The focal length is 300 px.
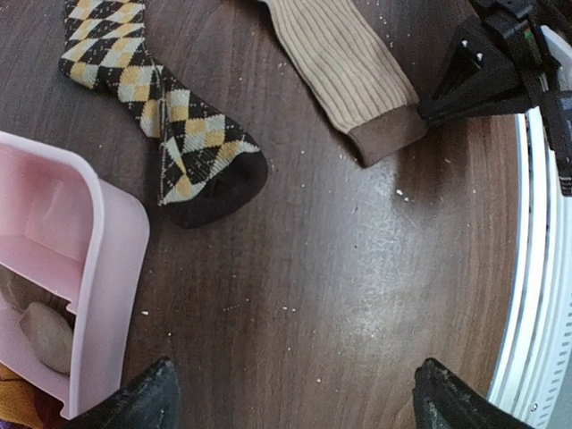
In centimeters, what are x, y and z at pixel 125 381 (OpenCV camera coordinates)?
(-12.1, 11.3, 17.3)

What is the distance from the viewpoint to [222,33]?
19.3 cm

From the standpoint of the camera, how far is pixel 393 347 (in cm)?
19.7

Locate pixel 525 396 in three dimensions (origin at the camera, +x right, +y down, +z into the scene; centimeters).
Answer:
(23.9, 17.8, 21.1)

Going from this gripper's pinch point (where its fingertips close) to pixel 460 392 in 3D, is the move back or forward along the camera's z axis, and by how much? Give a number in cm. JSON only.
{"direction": "back", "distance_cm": 2.8}

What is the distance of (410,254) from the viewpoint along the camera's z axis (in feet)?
0.660

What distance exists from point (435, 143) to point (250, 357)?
0.670ft

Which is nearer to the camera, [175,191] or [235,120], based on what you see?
[175,191]

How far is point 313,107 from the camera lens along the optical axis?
0.649ft

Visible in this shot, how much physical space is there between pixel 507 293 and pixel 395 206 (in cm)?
13.5

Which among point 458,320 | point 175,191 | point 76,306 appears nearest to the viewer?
point 76,306

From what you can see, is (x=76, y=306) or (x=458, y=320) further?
(x=458, y=320)

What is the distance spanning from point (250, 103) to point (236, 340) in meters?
0.159

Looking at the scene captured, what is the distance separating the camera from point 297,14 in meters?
0.200

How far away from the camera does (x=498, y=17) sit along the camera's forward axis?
0.118m

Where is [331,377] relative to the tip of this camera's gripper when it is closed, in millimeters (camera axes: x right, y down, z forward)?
(25, 55, 98)

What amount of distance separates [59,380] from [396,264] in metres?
0.227

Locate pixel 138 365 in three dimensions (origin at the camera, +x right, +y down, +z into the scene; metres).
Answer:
(-0.108, 0.100, 0.176)

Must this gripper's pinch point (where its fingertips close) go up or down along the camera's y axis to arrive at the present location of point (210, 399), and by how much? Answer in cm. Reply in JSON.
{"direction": "down", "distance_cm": 7.0}

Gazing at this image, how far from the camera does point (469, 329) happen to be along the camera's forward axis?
8.08 inches

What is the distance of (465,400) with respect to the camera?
61 millimetres

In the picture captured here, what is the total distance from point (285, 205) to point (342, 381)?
0.426 ft

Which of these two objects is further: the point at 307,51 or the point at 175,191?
the point at 307,51

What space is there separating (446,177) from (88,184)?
225mm

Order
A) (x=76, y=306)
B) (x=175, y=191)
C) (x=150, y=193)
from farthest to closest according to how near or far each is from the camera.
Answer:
(x=150, y=193), (x=175, y=191), (x=76, y=306)

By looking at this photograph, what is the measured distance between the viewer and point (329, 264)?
0.637 feet

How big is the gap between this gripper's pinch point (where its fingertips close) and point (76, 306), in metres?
0.099
